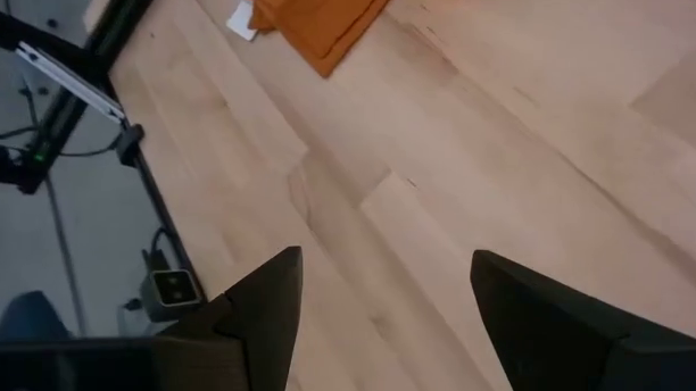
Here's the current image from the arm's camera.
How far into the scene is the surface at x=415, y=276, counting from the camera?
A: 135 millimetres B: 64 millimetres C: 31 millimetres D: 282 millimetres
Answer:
D
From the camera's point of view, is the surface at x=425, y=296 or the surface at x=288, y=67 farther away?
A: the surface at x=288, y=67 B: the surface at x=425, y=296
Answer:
A
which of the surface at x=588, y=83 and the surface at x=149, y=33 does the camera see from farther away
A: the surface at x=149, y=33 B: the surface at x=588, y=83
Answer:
A
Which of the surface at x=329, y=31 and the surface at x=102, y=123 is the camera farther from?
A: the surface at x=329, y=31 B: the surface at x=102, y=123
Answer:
B
